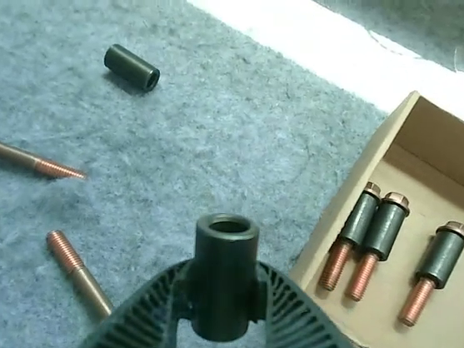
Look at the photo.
width (the black sleeve seen at [226, 271]): 21 mm
max dimension of the black sleeve seen at [226, 271]: 39 mm
Euclidean distance the black sleeve seen at [226, 271] to the cardboard box seen at [436, 132]: 207 mm
the black sleeve seen at [226, 271] depth from viewpoint: 108 mm
the cardboard box seen at [436, 132] depth (from camera): 252 mm
